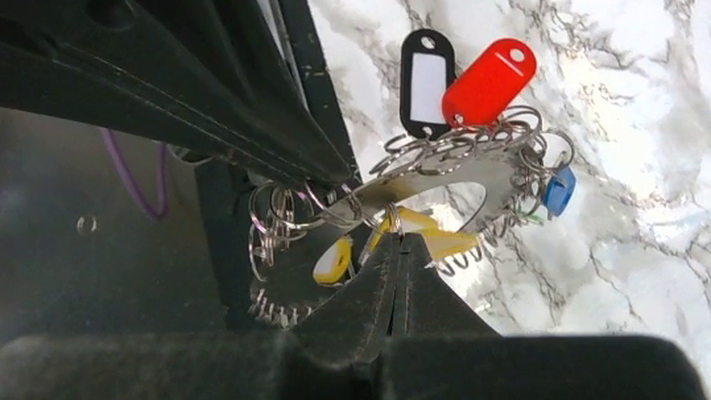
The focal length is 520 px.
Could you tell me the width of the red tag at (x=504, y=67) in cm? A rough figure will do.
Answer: The red tag at (x=504, y=67): about 2 centimetres.
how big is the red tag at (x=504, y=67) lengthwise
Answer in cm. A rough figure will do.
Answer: 4 centimetres, roughly.
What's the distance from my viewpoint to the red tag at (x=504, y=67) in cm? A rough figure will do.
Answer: It's about 20 centimetres away.
